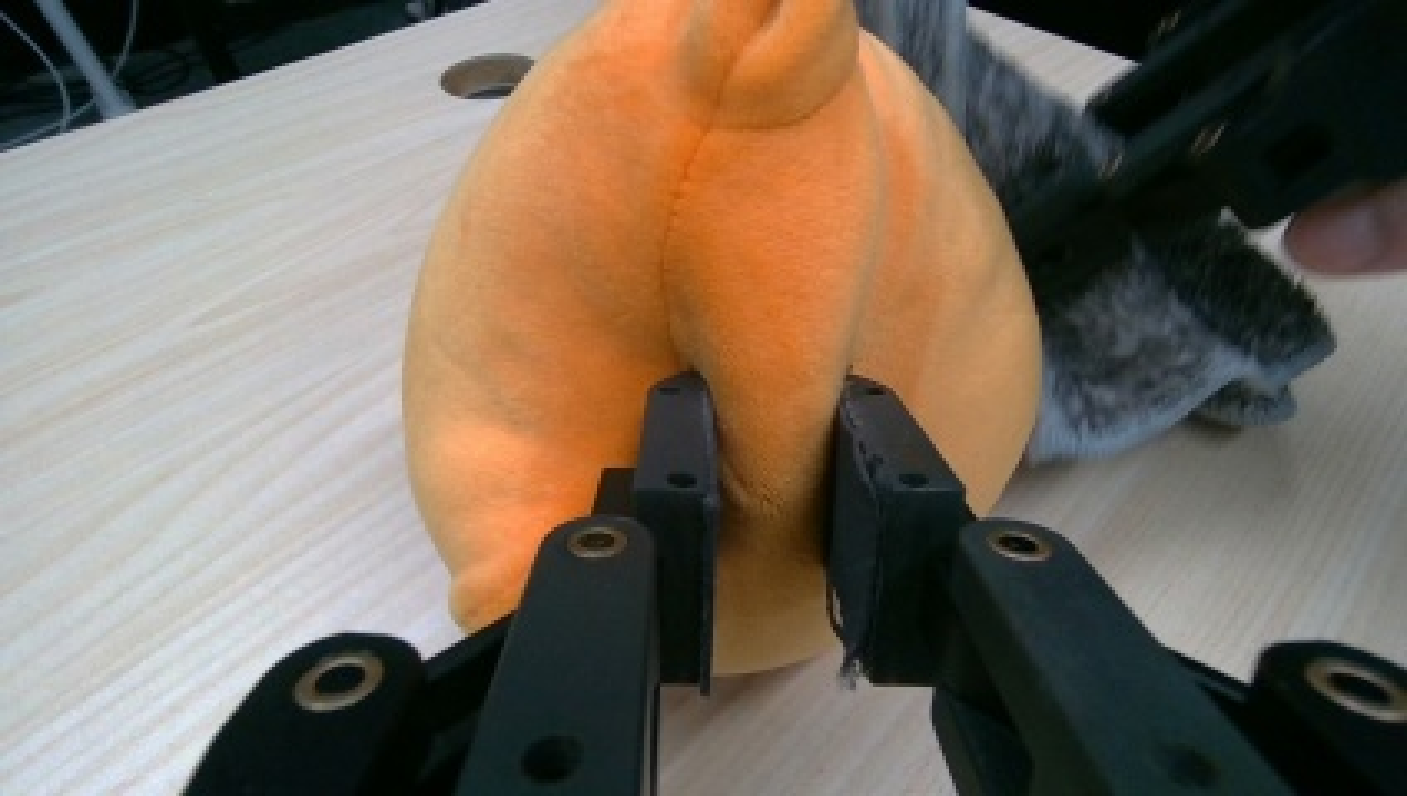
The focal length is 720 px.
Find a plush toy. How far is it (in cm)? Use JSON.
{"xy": [731, 300], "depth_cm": 9.1}
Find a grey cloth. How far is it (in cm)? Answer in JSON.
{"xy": [1146, 313], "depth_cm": 16.1}
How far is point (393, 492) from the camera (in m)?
0.20
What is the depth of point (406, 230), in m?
0.27
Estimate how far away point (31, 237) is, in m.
0.27
